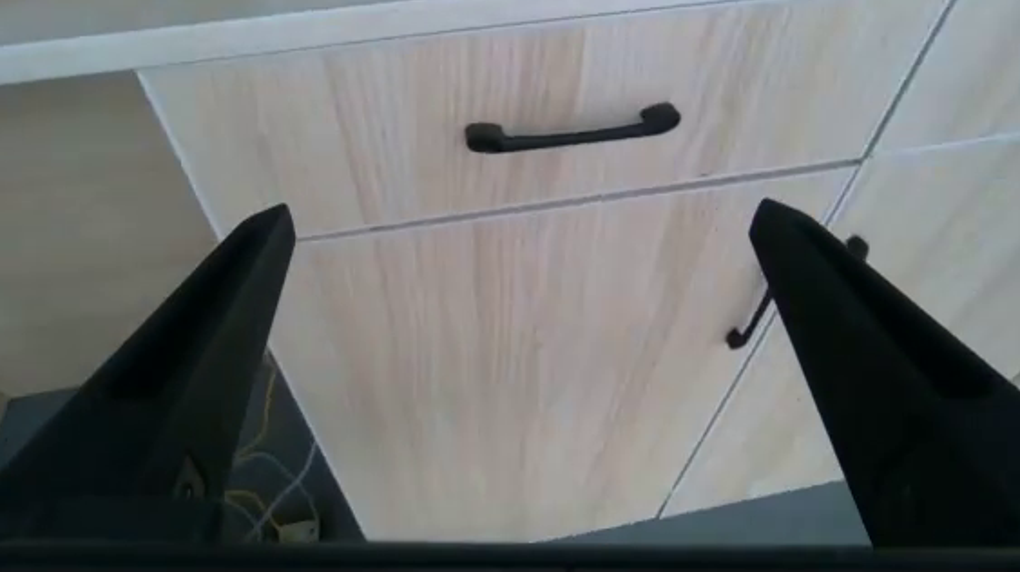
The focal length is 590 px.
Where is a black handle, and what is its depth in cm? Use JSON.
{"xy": [488, 140], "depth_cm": 35.0}
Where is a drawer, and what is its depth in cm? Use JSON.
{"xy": [323, 129], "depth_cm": 32.6}
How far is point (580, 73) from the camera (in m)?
0.337
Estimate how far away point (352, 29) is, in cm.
29.1
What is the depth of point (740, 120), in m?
0.400
